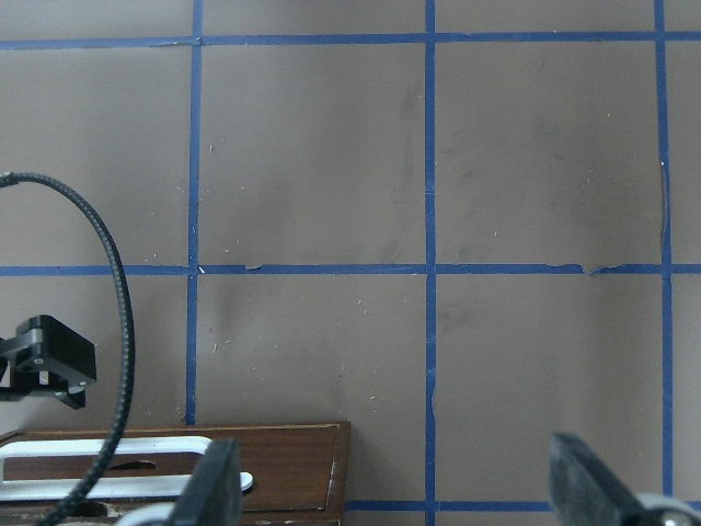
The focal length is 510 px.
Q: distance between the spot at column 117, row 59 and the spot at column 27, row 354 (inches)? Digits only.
13.7

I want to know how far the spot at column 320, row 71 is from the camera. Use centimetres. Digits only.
52.4

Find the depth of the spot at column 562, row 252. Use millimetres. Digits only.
514

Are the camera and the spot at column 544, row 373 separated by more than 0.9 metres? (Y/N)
N

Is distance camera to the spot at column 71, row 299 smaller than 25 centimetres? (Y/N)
N

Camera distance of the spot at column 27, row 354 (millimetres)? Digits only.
311

